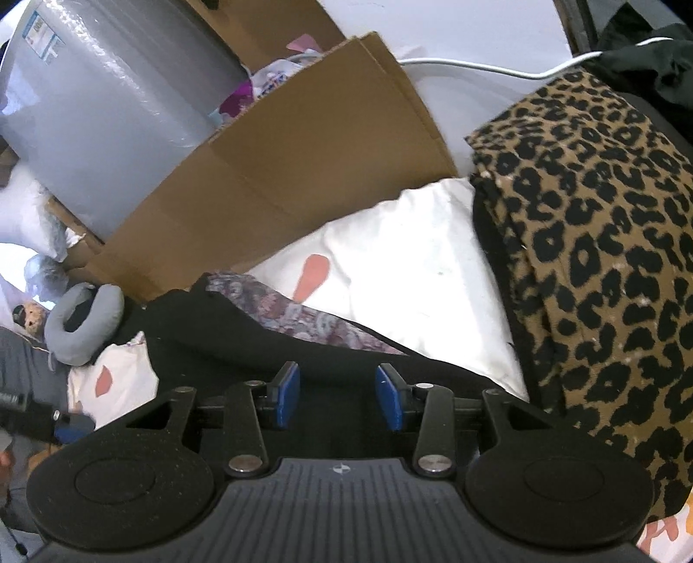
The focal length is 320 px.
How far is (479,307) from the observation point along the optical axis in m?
0.24

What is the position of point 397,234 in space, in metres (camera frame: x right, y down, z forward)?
(0.057, -0.064, 0.337)

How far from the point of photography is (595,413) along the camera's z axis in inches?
5.17

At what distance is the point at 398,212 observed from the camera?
35.1 cm

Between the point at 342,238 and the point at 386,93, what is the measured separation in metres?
0.18

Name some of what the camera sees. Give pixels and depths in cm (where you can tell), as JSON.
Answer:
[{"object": "black garment", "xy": [243, 346]}, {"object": "floral garment", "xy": [285, 313], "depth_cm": 37.8}, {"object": "sheet", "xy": [412, 277], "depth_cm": 30.0}, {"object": "folded leopard-print garment", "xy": [607, 269], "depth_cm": 13.7}, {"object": "grey neck pillow", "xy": [85, 328], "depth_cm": 59.9}]

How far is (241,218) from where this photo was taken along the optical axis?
494 mm

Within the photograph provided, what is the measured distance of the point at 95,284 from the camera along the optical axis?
71.8cm

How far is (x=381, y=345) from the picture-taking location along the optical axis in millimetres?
263

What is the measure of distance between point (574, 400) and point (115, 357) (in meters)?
0.78

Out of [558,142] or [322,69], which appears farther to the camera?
[322,69]

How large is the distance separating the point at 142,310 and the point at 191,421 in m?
0.79

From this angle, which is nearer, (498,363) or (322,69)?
(498,363)

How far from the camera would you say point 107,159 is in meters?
0.48

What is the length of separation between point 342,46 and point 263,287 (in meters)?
0.32

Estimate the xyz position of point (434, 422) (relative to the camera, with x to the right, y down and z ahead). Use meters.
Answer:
(0.022, 0.032, 0.073)

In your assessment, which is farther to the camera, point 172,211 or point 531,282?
point 172,211

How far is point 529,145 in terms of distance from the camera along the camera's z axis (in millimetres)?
202
